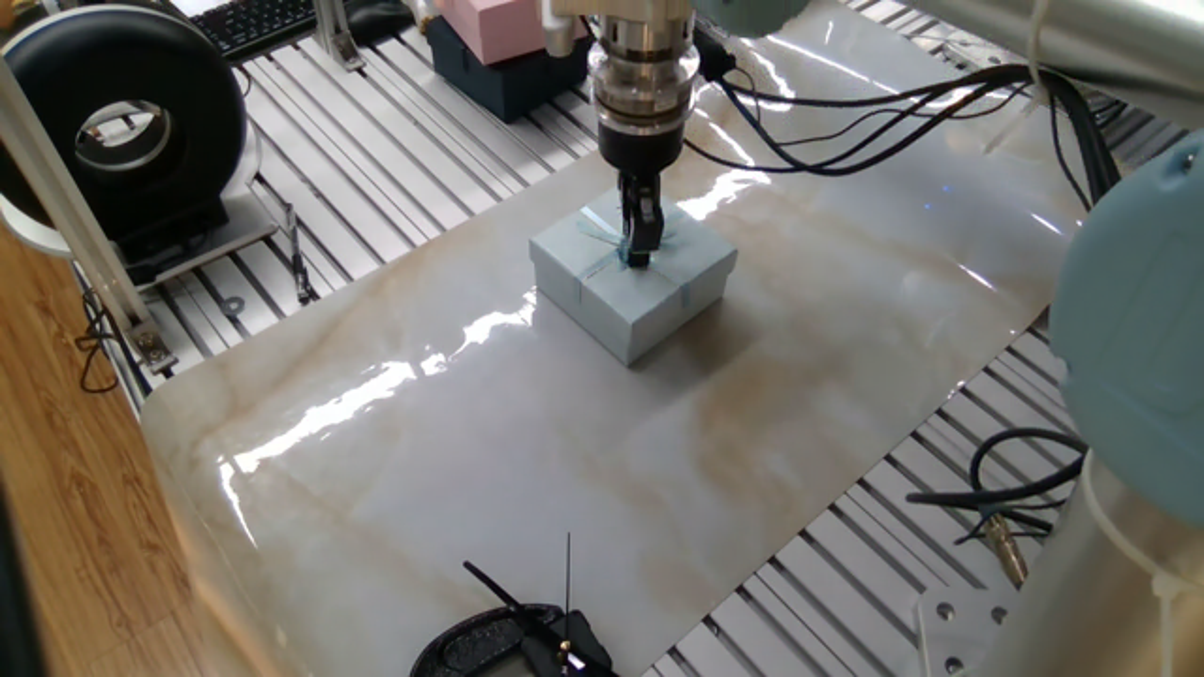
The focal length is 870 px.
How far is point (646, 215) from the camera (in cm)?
74.8
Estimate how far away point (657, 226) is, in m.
0.760
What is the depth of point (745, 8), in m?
0.518
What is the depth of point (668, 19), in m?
0.650
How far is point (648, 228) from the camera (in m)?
0.763
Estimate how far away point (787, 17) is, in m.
0.539
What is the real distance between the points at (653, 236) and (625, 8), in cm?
20.6
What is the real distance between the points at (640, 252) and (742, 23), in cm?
32.0
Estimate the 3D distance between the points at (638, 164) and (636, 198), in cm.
3.6
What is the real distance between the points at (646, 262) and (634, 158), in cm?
12.6
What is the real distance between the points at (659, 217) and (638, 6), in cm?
18.2
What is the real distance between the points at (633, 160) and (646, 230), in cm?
6.4
